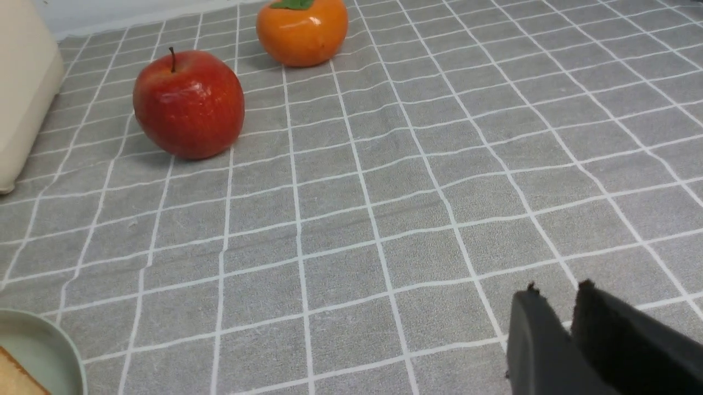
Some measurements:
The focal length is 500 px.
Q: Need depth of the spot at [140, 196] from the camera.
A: 0.375 meters
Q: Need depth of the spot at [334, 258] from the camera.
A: 0.298 meters
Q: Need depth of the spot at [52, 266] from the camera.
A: 0.331 meters
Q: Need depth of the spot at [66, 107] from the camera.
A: 0.502 meters
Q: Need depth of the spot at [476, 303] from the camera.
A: 0.263 meters
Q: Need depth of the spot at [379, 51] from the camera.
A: 0.500 meters
